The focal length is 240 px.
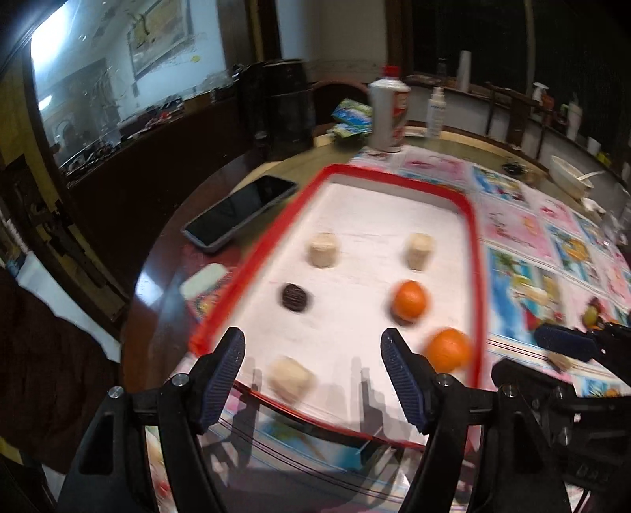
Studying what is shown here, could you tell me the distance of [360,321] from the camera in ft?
0.624

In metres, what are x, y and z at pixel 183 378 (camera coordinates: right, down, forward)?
(-0.046, 0.039, 0.071)

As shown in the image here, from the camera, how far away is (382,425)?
0.134 meters

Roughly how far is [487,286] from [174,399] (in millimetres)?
270

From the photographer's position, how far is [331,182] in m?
0.333

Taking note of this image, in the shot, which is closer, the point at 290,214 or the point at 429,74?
the point at 290,214

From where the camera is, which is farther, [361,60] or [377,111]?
[361,60]

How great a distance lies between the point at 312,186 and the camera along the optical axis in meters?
0.289

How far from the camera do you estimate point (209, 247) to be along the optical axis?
259 millimetres

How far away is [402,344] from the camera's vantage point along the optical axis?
3.88 inches

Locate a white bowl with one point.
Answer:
(568, 180)

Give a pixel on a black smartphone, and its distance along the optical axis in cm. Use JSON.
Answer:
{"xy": [240, 210], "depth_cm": 30.1}

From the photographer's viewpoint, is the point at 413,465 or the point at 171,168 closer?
the point at 413,465

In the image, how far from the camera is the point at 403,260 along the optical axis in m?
0.232

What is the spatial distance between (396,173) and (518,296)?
275 millimetres

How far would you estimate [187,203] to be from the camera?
42.8 cm

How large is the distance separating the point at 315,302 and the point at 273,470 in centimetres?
13.9

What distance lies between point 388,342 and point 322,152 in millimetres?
435

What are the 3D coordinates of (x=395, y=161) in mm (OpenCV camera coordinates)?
(155, -197, 409)

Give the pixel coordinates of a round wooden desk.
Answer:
(165,276)
